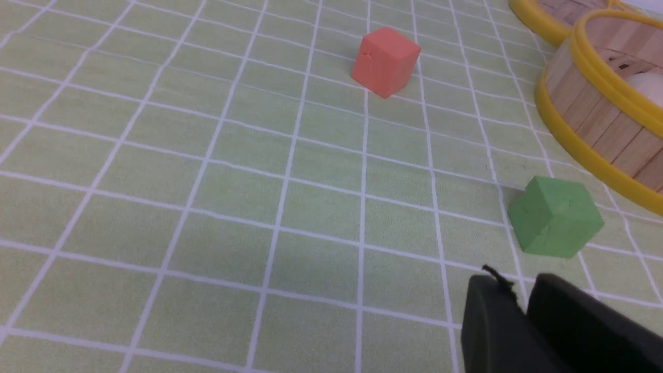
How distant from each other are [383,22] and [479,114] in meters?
0.143

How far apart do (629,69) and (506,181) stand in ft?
0.806

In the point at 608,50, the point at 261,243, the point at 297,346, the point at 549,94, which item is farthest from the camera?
the point at 608,50

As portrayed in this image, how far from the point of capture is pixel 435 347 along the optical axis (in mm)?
226

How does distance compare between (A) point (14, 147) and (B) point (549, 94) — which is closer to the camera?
(A) point (14, 147)

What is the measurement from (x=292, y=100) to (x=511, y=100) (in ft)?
0.668

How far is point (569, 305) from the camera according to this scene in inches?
3.88

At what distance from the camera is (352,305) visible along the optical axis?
231 mm

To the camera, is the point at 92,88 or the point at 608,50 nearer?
the point at 92,88

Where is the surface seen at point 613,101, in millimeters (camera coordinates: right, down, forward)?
(202, -66, 341)

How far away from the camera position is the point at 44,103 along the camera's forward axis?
270 mm

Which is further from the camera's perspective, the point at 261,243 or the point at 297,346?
the point at 261,243

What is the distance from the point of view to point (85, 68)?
300mm

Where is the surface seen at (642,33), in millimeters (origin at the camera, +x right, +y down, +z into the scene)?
(300, -155, 456)

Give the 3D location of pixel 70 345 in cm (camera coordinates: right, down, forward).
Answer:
(-10.4, 6.0, 18.6)

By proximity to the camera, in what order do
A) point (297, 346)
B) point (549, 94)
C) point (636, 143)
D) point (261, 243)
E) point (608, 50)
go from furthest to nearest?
point (608, 50)
point (549, 94)
point (636, 143)
point (261, 243)
point (297, 346)

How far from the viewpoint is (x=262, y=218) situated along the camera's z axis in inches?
9.96

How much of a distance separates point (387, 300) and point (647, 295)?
17.3 cm

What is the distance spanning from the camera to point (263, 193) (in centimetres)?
26.6

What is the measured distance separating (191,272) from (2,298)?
0.075 m

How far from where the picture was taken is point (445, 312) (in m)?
0.242

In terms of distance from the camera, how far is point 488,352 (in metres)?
0.080

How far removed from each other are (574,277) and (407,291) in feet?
0.373
